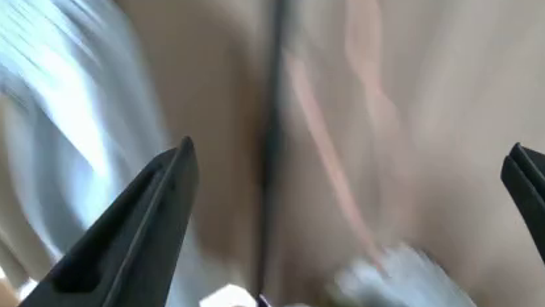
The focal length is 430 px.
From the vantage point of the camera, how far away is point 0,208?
3.055ft

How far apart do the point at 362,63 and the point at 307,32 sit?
0.086 m

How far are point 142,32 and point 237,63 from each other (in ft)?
0.426

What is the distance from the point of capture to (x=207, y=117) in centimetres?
69.7

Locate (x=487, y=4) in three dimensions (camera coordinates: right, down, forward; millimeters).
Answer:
(261, -181, 498)

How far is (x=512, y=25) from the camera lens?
1.650ft

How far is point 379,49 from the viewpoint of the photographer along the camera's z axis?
0.566 meters

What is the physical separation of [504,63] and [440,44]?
0.090 metres

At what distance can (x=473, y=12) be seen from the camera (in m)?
0.508

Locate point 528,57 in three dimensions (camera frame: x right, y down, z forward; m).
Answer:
(0.329, -0.125, 0.519)

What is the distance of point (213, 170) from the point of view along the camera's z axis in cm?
79.7

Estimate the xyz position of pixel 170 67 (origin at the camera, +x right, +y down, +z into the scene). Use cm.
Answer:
(-14.3, -12.1, 63.3)

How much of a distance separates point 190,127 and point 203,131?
2.2 centimetres

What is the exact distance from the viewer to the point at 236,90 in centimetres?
65.2

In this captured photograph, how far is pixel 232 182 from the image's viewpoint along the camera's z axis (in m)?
0.820

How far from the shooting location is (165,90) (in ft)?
2.183
